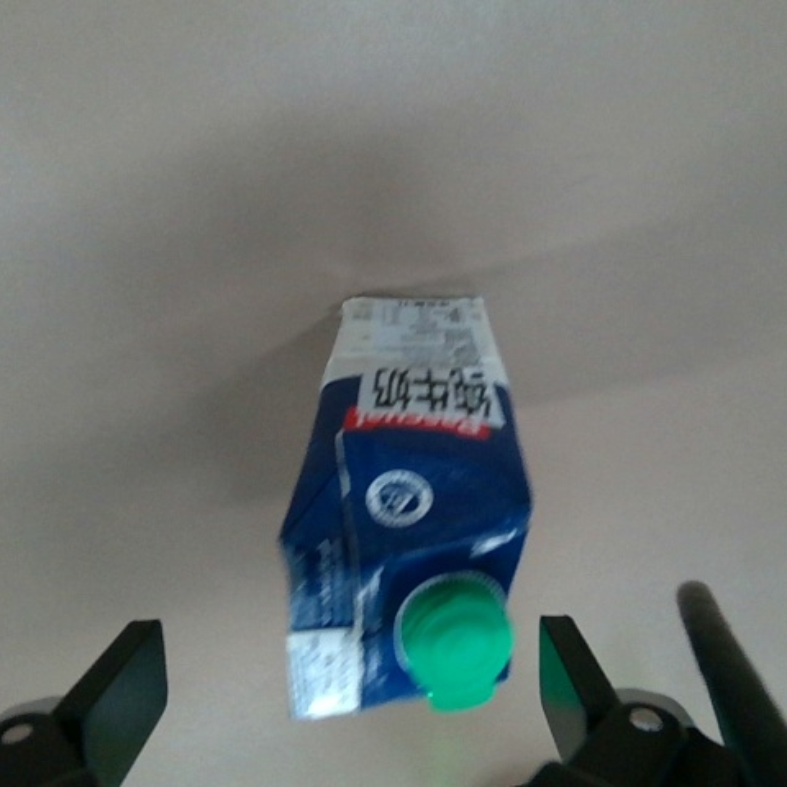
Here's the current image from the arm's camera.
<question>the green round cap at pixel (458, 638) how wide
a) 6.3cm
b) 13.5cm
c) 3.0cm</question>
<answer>c</answer>
